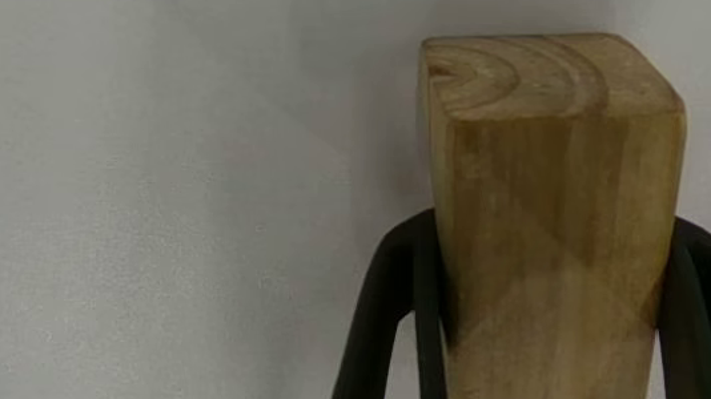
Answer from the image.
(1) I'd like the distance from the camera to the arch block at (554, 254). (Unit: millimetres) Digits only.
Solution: 99
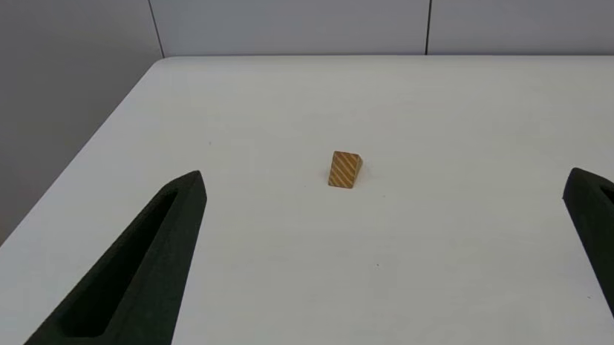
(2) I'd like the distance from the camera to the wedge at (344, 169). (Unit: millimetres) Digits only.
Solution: 466
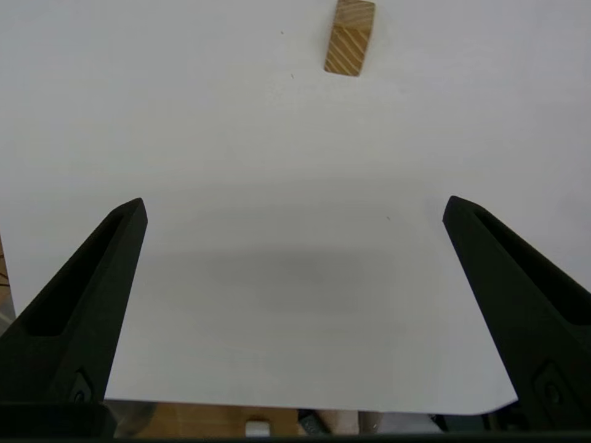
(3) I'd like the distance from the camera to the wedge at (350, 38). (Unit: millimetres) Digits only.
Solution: 255
